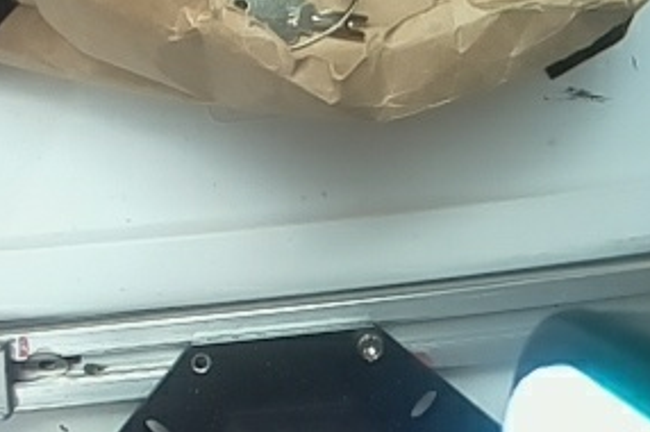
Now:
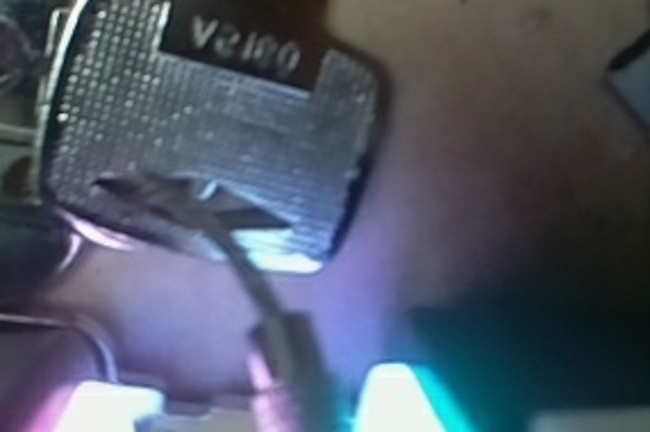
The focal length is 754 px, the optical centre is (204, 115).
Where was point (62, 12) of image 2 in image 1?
out of view
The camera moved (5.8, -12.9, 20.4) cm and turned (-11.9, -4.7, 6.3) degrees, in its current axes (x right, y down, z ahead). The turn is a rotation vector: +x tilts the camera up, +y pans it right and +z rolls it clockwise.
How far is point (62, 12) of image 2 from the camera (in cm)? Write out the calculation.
Match in image 1: out of view, so can't triangulate
Depth ≈ 5.8 cm
